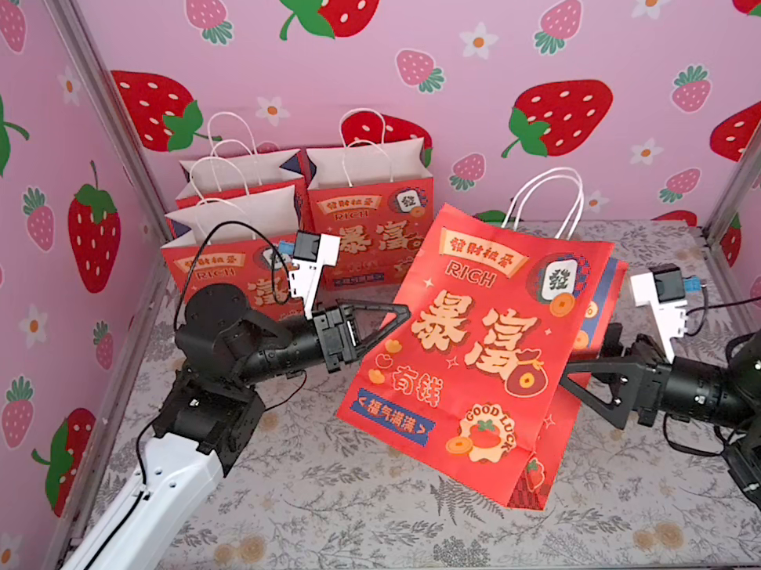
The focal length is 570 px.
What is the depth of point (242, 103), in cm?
104.8
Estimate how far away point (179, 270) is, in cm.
87.8
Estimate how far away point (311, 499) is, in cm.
87.7
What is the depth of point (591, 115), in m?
1.069
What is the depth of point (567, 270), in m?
0.574
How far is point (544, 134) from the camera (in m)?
1.097
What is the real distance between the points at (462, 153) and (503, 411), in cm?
71.2
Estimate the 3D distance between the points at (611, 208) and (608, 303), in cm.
72.1
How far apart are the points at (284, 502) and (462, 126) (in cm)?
73.1
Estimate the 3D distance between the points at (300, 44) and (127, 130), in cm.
36.8
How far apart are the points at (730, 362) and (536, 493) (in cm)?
22.2
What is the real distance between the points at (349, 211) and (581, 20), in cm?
49.1
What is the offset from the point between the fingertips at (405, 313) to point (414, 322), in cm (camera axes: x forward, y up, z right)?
-0.1, -0.9, 0.9
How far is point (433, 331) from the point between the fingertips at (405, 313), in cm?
3.9
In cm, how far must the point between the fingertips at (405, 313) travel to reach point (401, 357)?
5.0
